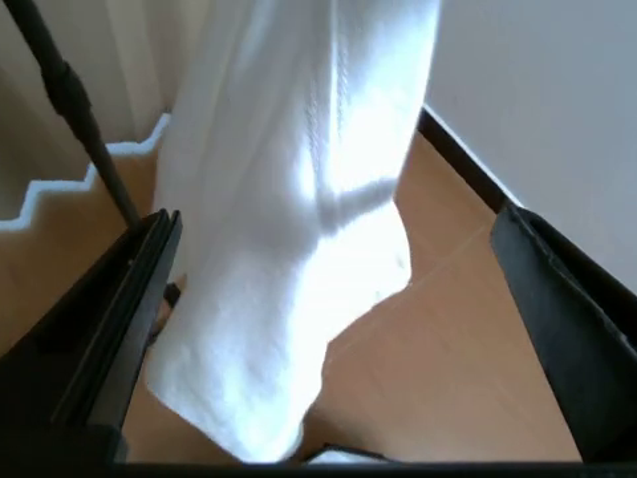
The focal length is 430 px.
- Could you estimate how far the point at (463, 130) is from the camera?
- 139 cm.
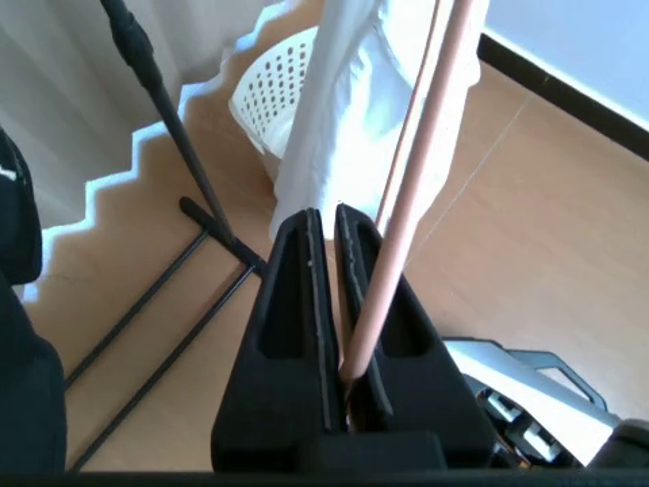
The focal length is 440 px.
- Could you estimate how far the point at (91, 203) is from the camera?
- 123 cm.
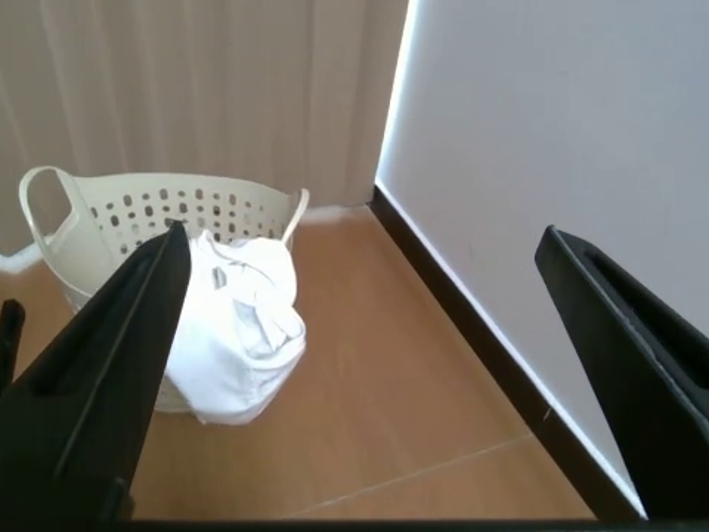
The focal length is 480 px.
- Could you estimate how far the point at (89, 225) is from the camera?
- 86 cm.
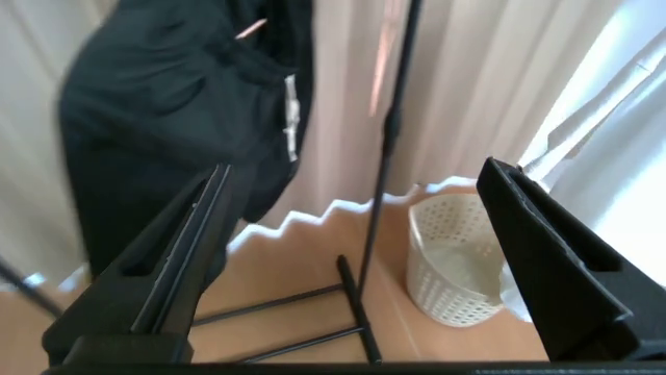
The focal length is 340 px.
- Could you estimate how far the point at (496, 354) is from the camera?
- 112 cm.
